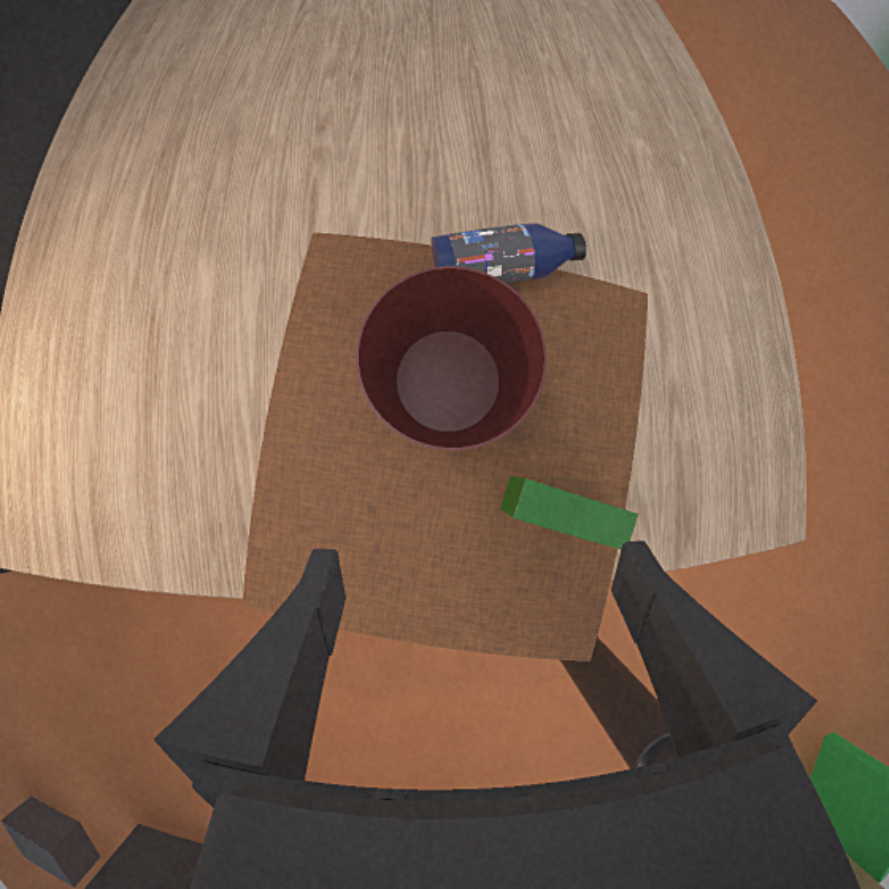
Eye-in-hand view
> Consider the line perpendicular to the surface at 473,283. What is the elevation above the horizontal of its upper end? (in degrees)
~5 degrees.
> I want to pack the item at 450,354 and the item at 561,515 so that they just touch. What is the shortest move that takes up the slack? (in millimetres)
~43 millimetres.
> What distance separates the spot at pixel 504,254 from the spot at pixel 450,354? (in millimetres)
~113 millimetres.
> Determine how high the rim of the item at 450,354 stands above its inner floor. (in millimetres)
~108 millimetres.
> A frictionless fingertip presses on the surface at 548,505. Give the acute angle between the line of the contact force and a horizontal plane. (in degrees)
~90 degrees.
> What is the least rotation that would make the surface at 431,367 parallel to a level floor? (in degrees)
~0 degrees.
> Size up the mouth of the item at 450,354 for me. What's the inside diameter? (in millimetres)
~141 millimetres.
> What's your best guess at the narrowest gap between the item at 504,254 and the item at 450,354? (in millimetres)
~21 millimetres.
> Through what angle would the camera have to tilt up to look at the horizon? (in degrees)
~87 degrees.
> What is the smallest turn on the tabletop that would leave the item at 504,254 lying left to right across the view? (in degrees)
~12 degrees.
